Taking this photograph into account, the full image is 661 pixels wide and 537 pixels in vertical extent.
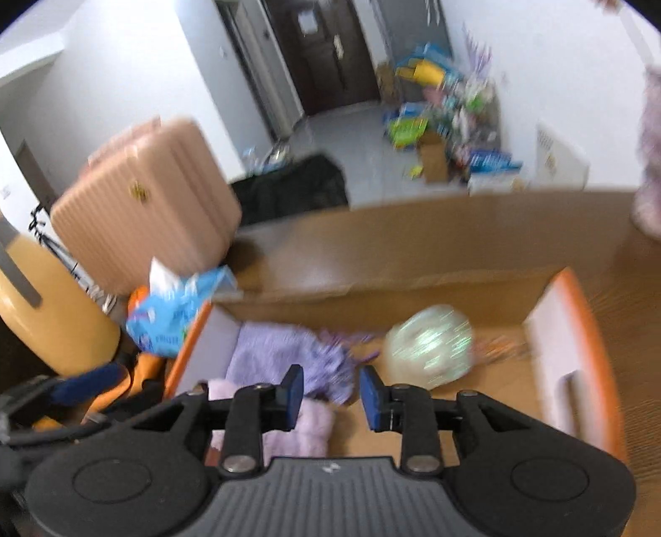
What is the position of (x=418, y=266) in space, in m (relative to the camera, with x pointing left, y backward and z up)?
(-0.101, -0.347, 0.003)

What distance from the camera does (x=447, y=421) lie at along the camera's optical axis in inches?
3.23

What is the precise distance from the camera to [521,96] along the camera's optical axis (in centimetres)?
109.3

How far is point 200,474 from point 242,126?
305.8 cm

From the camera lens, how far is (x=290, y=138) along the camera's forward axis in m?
3.70

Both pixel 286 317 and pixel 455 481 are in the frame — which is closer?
pixel 455 481

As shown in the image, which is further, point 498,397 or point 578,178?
point 578,178

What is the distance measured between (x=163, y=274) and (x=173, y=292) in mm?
25

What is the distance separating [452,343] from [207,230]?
348 mm

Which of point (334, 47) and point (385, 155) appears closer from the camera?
point (385, 155)

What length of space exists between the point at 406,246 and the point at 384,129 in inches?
120.03

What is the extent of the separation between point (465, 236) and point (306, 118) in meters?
4.52

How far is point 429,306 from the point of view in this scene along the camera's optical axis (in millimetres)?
245

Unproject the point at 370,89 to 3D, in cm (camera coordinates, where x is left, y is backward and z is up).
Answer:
(-55.6, -388.0, 256.3)

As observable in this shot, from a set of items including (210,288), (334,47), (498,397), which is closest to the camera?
(498,397)

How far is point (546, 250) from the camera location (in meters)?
0.31

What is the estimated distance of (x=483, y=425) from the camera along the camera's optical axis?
0.214 feet

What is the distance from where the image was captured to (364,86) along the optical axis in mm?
3871

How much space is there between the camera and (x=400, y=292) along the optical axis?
243 mm

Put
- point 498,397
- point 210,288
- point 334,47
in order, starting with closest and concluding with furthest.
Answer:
1. point 498,397
2. point 210,288
3. point 334,47

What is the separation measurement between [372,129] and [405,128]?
894 millimetres

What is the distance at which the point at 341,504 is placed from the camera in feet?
0.14

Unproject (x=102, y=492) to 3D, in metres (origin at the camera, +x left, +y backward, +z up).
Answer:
(0.042, -0.034, -0.039)
